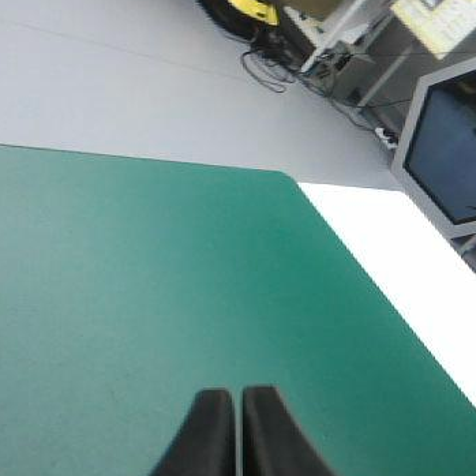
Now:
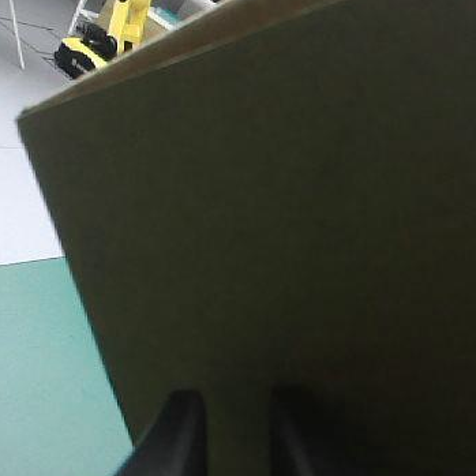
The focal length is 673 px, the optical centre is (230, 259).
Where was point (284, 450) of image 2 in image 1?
on the gripper
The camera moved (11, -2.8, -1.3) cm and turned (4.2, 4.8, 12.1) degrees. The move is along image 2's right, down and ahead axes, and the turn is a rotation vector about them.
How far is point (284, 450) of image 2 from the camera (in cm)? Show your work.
Same point in image 1: it moves with the camera, so can't triangulate
Depth by eye ≈ 9.6 cm
